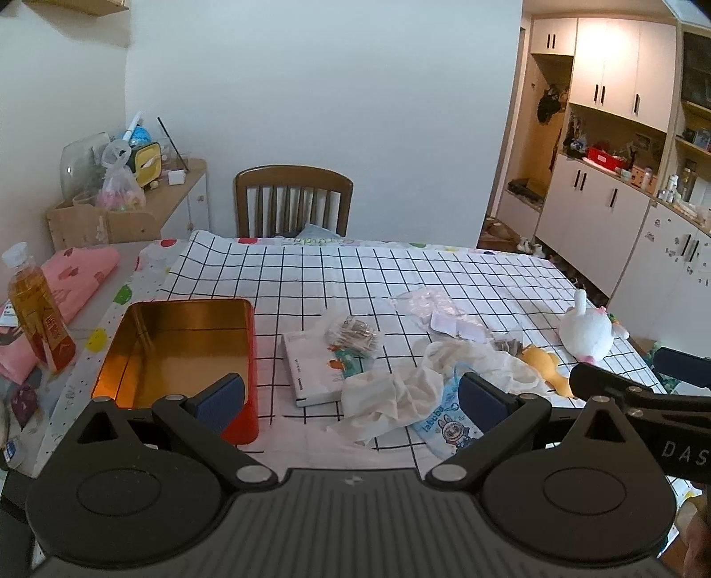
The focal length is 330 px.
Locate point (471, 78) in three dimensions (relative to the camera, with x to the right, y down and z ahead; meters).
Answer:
(0.506, -0.923, 1.126)

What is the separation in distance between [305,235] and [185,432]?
115.0 centimetres

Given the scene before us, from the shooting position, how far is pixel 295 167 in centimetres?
117.2

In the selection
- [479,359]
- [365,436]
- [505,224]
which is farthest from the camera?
[505,224]

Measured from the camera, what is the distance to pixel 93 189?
618 mm

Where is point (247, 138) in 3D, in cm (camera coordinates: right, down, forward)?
(-40.3, -61.0, 113.7)

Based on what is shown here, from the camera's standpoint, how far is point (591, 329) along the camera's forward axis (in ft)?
1.46

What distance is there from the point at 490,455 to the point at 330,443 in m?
0.31

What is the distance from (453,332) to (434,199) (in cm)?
107.1

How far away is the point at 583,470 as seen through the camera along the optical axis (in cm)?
4.9

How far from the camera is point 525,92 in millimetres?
2428

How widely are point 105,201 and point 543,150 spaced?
3364 mm

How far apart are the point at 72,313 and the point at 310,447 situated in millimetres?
468

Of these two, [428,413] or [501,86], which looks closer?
[428,413]

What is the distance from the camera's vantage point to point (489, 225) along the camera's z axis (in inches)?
116.26

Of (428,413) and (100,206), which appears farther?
(100,206)

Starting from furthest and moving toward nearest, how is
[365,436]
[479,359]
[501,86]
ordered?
[501,86] → [479,359] → [365,436]

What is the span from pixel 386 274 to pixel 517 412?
0.57 metres

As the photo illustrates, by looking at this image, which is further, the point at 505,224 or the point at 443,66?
the point at 505,224

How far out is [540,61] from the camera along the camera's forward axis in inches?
87.16

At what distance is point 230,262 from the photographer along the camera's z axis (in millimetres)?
615

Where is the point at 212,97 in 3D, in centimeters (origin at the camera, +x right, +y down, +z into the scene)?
(-52.3, -74.8, 101.0)

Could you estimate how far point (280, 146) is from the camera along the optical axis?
1.19 metres
